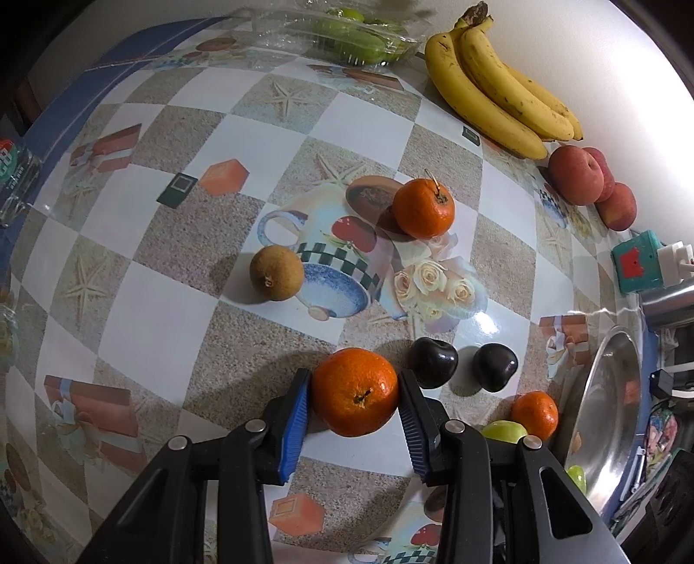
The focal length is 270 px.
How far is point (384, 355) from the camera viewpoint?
141mm

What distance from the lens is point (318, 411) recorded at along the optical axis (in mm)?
108

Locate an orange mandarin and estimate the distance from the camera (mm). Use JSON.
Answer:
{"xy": [355, 391], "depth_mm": 100}

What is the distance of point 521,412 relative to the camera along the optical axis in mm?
136

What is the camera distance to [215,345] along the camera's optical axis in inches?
4.80

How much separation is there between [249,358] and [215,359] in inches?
0.72

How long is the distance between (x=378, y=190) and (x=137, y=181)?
0.17m

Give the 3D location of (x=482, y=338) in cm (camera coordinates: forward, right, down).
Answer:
(15.7, 8.5, 2.1)

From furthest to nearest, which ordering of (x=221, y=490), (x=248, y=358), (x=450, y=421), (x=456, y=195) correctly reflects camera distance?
(x=456, y=195), (x=248, y=358), (x=450, y=421), (x=221, y=490)

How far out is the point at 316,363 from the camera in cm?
13.2

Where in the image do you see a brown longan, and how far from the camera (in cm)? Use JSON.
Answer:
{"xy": [276, 273], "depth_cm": 11.4}

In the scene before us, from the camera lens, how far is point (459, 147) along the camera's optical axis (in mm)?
184

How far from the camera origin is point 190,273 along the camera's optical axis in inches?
4.92

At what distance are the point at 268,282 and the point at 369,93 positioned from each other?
190 mm

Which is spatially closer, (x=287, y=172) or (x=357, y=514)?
(x=357, y=514)

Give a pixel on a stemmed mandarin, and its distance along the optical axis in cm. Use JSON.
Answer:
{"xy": [424, 208], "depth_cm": 13.1}

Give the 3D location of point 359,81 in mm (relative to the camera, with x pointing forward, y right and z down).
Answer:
(178, 7, -202)

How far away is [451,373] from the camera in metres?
0.13

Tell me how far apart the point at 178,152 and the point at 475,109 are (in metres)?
0.25

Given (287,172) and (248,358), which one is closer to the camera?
(248,358)
